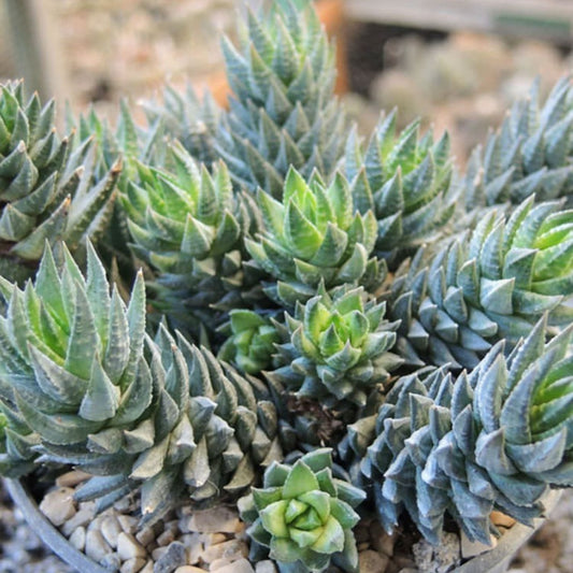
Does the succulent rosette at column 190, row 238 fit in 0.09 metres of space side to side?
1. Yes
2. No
1.
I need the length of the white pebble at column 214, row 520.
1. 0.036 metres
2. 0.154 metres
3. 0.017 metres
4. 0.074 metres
3.
